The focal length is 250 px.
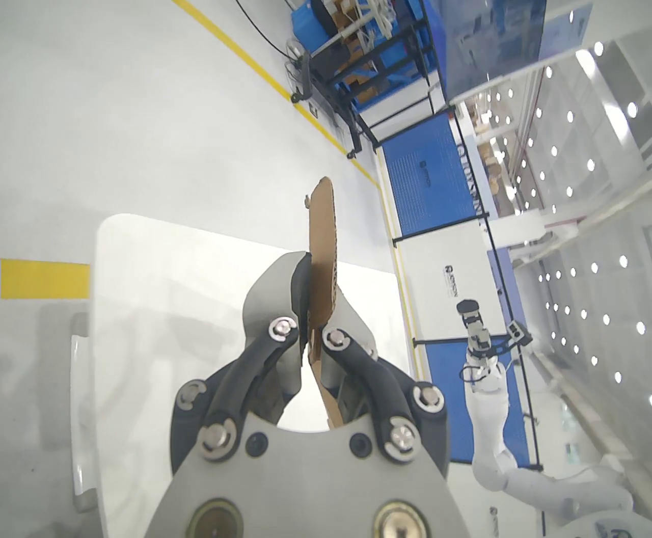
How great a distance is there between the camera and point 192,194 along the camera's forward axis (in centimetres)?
100.2

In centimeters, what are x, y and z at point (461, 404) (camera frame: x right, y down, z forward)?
(179.4, 157.2, 283.1)

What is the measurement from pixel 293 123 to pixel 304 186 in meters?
0.532

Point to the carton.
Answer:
(321,229)

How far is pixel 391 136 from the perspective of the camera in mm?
3631

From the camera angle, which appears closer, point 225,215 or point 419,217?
point 225,215

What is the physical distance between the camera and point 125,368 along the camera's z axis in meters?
0.208

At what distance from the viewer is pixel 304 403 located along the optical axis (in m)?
0.405

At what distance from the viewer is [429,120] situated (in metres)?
3.260

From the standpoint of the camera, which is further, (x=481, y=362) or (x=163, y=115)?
(x=163, y=115)

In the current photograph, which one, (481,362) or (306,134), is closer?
(481,362)

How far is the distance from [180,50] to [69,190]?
36.28 inches

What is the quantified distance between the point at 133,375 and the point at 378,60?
3018 millimetres

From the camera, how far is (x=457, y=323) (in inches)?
117.14

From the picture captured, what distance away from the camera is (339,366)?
0.082 meters

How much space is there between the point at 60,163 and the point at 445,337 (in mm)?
3594

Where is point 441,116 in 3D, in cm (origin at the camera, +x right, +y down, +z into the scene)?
(176.3, -212.8, 320.2)

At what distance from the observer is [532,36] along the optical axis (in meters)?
1.821
